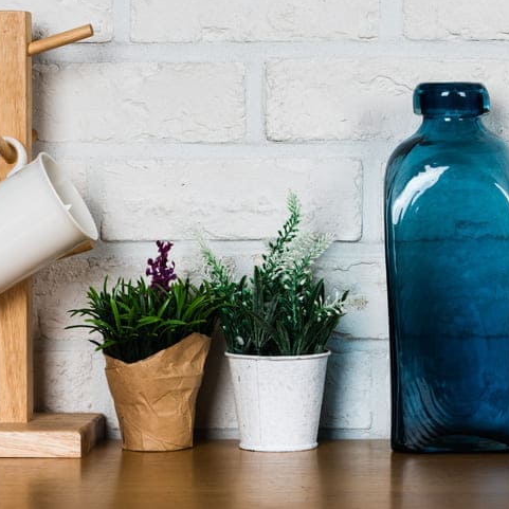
Taking depth into account, pixel column 269, row 424 and the blue glass bottle @ column 454, row 283 are 18 cm apart.
The camera sees the painted brick @ column 223, row 208 at a depth of 155 cm.
The camera sees the wooden mug tree stand @ column 12, row 302 at a depth of 150 cm.
From the viewpoint of this photo, the blue glass bottle @ column 454, row 283 is 149 cm away.
The estimated depth of pixel column 269, row 424 from the camera is 148 cm.
